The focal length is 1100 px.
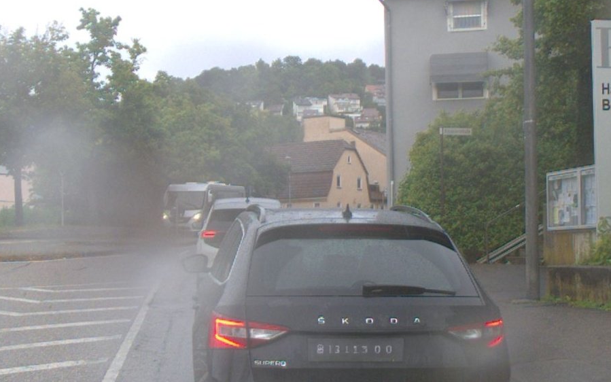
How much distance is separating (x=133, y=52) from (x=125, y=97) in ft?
9.38

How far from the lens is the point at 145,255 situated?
2888cm

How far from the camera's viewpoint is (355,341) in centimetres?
520

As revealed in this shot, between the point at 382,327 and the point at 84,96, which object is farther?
the point at 84,96

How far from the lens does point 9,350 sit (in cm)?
1114

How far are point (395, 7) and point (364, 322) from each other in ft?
96.0

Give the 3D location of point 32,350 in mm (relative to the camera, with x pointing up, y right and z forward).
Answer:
(-1538, -2759, 11051)

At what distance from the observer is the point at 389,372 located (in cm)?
523

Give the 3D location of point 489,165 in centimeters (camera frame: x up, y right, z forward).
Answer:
(55, 417, 2504)

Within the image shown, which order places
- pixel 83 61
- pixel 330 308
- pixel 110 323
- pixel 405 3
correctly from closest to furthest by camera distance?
1. pixel 330 308
2. pixel 110 323
3. pixel 405 3
4. pixel 83 61

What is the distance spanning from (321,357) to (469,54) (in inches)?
1128

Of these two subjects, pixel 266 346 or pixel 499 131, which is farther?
pixel 499 131

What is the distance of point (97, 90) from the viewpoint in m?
53.5

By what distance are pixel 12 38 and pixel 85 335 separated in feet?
108

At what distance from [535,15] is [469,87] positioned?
46.6 feet

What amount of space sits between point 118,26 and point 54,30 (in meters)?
8.04

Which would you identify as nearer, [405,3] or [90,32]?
[405,3]

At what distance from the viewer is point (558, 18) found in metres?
18.7

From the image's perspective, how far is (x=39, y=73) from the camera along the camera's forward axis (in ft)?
151

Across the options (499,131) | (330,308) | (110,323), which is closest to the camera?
(330,308)

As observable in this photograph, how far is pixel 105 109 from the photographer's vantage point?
55.0 meters

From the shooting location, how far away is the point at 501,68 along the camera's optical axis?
33.2 m

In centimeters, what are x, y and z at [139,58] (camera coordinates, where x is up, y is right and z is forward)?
(641, -844, 5565)
